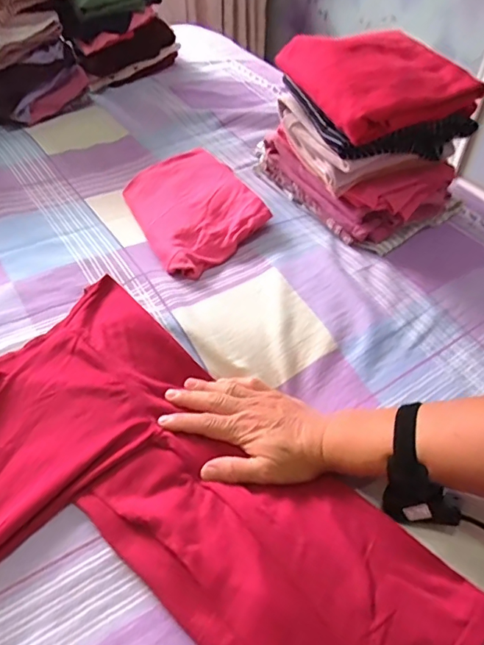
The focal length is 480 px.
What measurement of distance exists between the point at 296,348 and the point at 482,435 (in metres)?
0.252

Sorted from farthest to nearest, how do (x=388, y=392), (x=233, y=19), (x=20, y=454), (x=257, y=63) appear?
1. (x=233, y=19)
2. (x=257, y=63)
3. (x=388, y=392)
4. (x=20, y=454)

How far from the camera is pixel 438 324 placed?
0.592 m

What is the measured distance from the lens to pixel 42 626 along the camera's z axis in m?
0.404

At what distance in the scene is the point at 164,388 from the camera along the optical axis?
0.555 m

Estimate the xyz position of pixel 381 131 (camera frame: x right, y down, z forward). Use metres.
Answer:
(0.164, -0.224, 0.555)

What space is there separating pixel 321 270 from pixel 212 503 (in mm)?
331

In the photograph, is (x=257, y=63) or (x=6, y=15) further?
(x=257, y=63)

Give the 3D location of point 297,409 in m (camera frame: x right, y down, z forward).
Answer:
(0.061, 0.095, 0.530)

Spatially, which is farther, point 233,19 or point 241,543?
point 233,19

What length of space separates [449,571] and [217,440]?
24.5 centimetres

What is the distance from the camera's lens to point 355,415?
499 mm

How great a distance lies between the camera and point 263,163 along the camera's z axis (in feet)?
2.504

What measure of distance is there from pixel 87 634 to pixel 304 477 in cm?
22.8

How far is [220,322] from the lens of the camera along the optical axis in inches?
23.67

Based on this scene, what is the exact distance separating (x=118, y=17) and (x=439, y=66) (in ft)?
1.943

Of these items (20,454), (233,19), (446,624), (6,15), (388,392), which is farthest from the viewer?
(233,19)

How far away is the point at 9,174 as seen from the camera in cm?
78.1

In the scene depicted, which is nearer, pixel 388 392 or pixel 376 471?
pixel 376 471

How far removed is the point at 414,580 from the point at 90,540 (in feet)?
0.957

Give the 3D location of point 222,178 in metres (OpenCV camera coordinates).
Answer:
(-0.029, -0.217, 0.719)

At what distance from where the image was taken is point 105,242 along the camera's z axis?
69.6 cm

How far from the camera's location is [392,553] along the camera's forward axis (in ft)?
1.443
